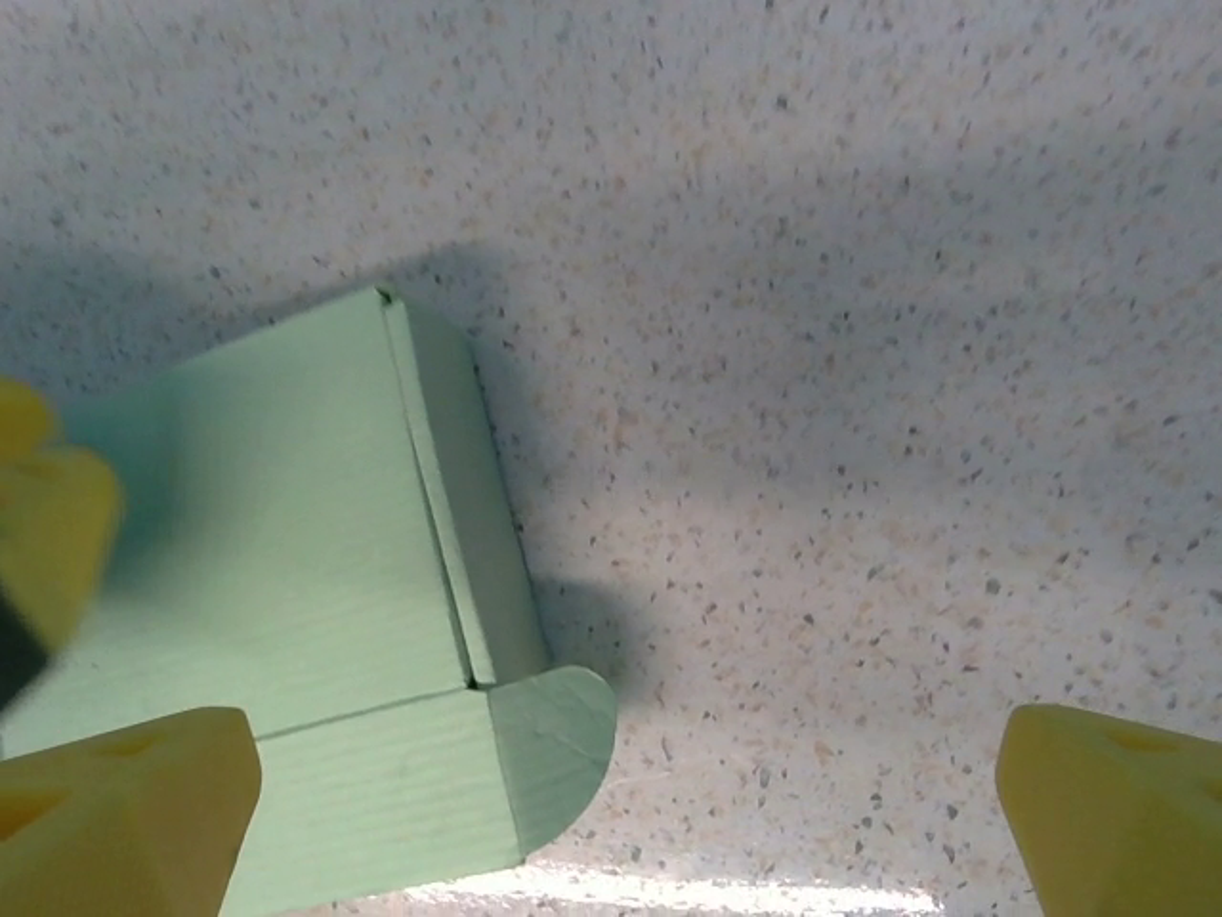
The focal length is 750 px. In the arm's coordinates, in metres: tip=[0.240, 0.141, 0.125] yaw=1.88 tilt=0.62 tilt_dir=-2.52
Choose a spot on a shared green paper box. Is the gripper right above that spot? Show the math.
Shared green paper box: at (319, 572)
Going straight down, the gripper lands at: (713, 643)
Offset right in the image ~ -0.091 m
Offset up in the image ~ 0.021 m
Image right, in the arm's axes = (cos(yaw), sin(yaw)) = (cos(1.88), sin(1.88)) = (-0.304, 0.953)
Image up, in the arm's axes = (-sin(yaw), cos(yaw)) = (-0.953, -0.304)
Move = offset right * image right + offset up * image up = -0.091 * (-0.304, 0.953) + 0.021 * (-0.953, -0.304) = (0.008, -0.093) m
Goal = tip + move = (0.240, 0.141) + (0.008, -0.093) = (0.248, 0.048) m
Distance to move = sqrt(0.008**2 + (-0.093)**2) = 0.093 m
Lined up (within 0.02 m)? 0.093 >= 0.02, so no
